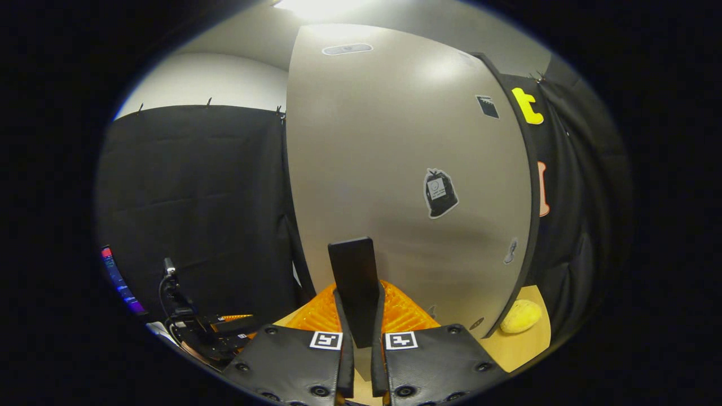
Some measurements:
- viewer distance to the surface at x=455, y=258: 141 millimeters
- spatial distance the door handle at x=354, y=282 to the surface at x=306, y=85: 237 millimeters
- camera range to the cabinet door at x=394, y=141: 144 millimeters
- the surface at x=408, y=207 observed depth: 147 millimeters
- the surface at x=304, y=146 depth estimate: 166 millimeters
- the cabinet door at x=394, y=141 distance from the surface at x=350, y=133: 42 millimeters
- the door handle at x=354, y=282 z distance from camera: 121 millimeters
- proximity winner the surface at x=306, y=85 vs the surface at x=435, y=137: the surface at x=435, y=137
